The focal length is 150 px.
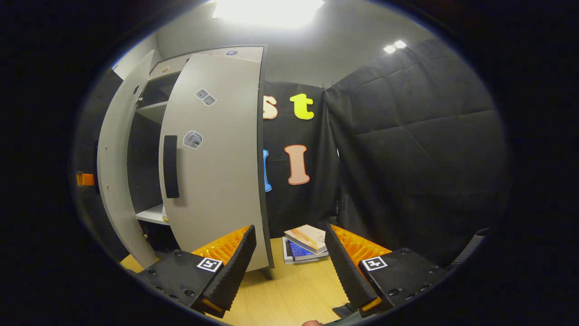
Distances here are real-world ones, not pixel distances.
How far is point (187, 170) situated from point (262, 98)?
1.044 feet

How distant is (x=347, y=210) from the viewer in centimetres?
97.6

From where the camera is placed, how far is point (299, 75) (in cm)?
108.2

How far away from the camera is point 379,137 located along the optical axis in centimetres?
66.7

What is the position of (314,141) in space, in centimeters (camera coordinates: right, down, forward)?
(19.0, -22.8, 111.2)

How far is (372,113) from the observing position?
0.70 m

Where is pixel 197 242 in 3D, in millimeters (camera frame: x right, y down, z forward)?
(-251, 233, 274)

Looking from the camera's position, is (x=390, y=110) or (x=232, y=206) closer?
(x=232, y=206)

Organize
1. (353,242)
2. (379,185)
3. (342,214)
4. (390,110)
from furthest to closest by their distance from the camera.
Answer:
(342,214) > (379,185) > (390,110) > (353,242)

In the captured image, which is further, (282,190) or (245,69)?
(282,190)

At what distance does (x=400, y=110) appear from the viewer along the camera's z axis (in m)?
0.52

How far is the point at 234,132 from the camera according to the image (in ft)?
1.16

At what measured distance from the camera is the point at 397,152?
1.864ft

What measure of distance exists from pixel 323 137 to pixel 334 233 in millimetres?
1073

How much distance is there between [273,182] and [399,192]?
80.3cm

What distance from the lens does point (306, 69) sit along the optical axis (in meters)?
1.09

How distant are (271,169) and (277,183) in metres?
0.12

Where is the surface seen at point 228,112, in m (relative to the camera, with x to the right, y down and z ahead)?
(-0.171, -0.169, 0.343)

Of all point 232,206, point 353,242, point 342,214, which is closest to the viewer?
point 353,242

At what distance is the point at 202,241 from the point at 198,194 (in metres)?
0.15

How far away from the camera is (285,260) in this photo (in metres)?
0.57

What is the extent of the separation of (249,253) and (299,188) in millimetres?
952

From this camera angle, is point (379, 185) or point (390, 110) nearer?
point (390, 110)
